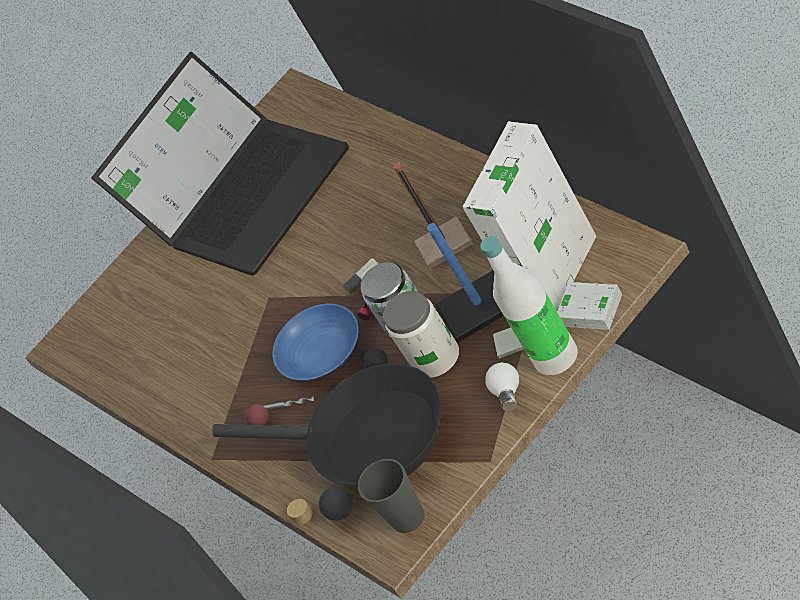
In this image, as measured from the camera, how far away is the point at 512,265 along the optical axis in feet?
12.72

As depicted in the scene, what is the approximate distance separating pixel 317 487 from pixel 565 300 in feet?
1.67

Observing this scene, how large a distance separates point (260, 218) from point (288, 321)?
0.29m

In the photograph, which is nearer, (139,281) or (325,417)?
(325,417)

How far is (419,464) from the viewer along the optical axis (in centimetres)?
401.7

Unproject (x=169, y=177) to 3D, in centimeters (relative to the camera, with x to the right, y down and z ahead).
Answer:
(-42.3, -22.5, 457.0)

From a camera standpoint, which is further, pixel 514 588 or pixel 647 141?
pixel 514 588

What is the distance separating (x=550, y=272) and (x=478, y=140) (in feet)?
1.94

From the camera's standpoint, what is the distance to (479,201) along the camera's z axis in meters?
3.92

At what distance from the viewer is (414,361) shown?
13.438ft

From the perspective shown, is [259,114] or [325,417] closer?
[325,417]

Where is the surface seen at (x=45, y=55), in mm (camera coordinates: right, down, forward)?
(-890, -614, 6255)

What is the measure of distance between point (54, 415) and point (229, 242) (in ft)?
3.67

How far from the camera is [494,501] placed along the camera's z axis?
4840 mm

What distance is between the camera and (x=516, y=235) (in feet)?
13.02

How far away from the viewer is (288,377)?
421.1cm

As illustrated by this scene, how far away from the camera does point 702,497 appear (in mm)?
4653

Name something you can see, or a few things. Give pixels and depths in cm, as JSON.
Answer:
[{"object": "bulb", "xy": [503, 384], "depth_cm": 400.2}, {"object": "ball", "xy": [256, 415], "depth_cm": 418.5}]
